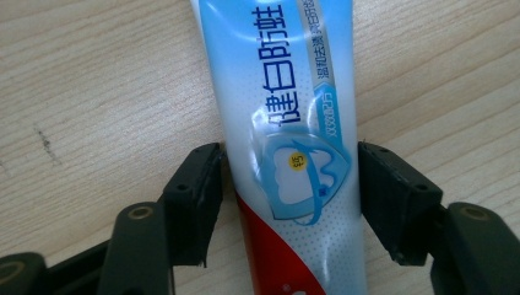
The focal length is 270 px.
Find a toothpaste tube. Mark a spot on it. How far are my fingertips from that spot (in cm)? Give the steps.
Where the fingertips would meet: pixel (282, 165), depth: about 11.4 cm
Toothpaste tube: pixel (279, 42), depth: about 8.4 cm
Ahead = object depth - fingertip depth = 8.4 - 11.4 = -3.0 cm
Right of the fingertips: about -0.4 cm
Down from the fingertips: about -4.1 cm
Distance = sqrt(ahead^2 + right^2 + down^2) = sqrt((-3.0)^2 + (-0.4)^2 + (-4.1)^2) = 5.1 cm
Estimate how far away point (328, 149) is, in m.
0.084
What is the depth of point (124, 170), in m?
0.110
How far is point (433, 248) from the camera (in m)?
0.066
